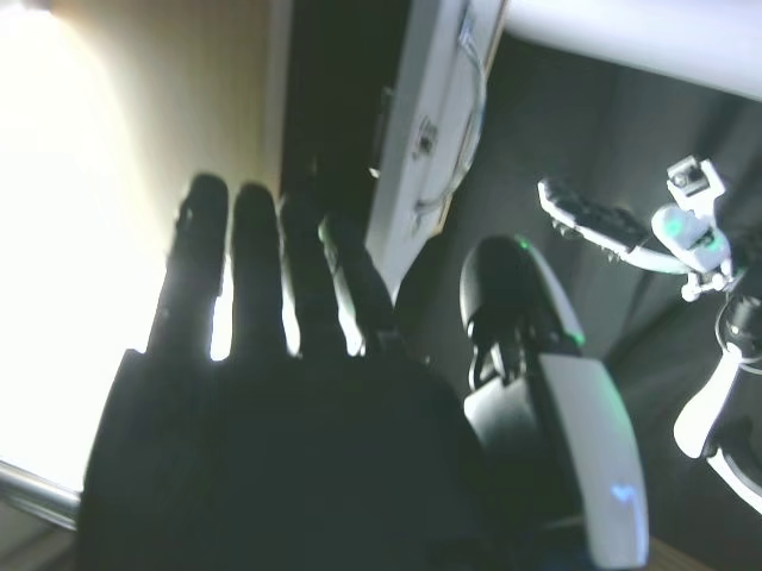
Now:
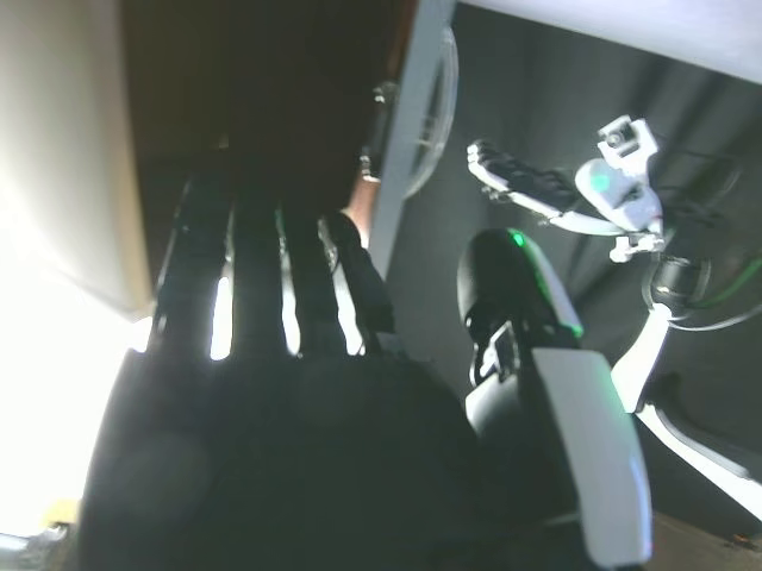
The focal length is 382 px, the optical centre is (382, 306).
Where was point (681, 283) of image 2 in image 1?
[752, 324]
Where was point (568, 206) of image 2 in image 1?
[636, 243]
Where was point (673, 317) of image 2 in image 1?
[743, 358]
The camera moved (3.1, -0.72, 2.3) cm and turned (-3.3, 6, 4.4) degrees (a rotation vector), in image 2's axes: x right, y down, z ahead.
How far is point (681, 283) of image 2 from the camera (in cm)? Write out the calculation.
Same point in image 1: (752, 324)
Lens distortion: too large to triangulate
Depth by eye ≈ 51.0 cm
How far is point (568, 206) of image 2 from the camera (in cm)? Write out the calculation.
Same point in image 1: (636, 243)
Lens distortion: too large to triangulate
Depth by eye ≈ 44.0 cm
